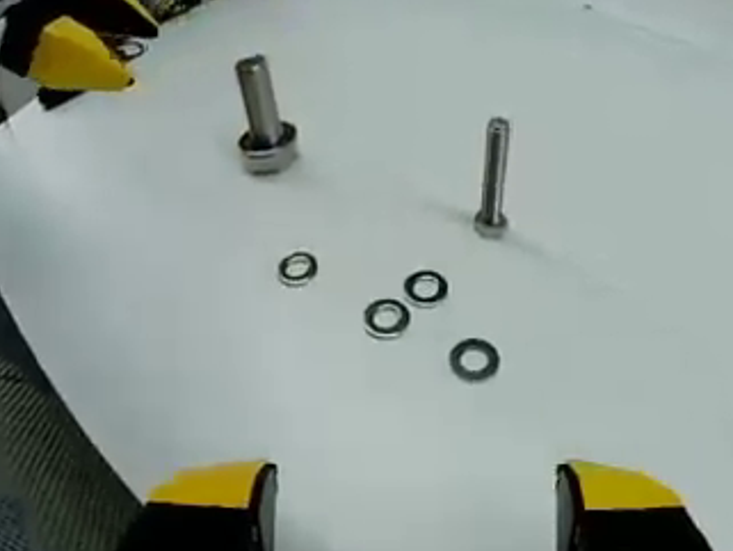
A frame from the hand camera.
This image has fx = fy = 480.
Q: Could you estimate how far the surface at (729, 364) is from the camera?
A: 161 millimetres, roughly.
Q: How far away from the viewer does the threaded stud at (492, 177) sit?
A: That's 205 millimetres.
Q: Tell which is farther away: the surface at (172, 492) or the desk at (709, 238).
A: The desk at (709, 238) is deeper.
Q: For the surface at (382, 538) and the surface at (581, 126), whose distance to the camera is larger?
A: Probably the surface at (581, 126).
Q: Can you tell me whether the surface at (46, 250) or the surface at (277, 305) is closer to the camera?
A: It's the surface at (277, 305).
